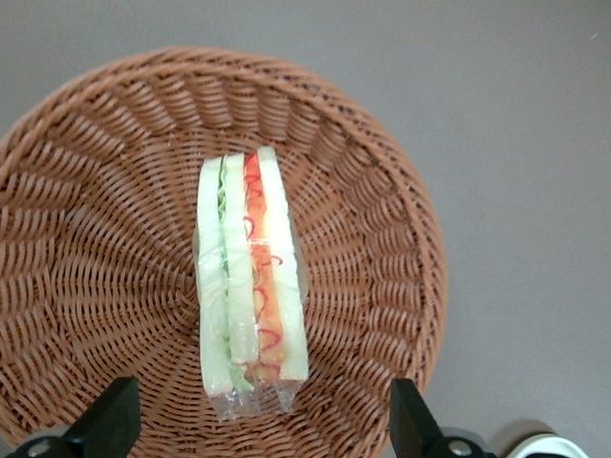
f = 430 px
Q1. Give me the direct distance from the sandwich at [250, 274] to the basket at [67, 255].
[a] 8.0 centimetres
[b] 30.2 centimetres
[c] 4.1 centimetres
[d] 15.6 centimetres
A1. [d]

Q2. Give me the direct distance from the spot at [295, 225] to the spot at [95, 118].
[a] 14.0 centimetres
[b] 3.5 centimetres
[c] 27.9 centimetres
[d] 7.0 centimetres
A2. [a]

Q3. Give me the direct distance from the spot at [77, 43] to the spot at [25, 71].
[a] 3.9 centimetres
[b] 2.2 centimetres
[c] 0.7 centimetres
[d] 1.2 centimetres
A3. [a]

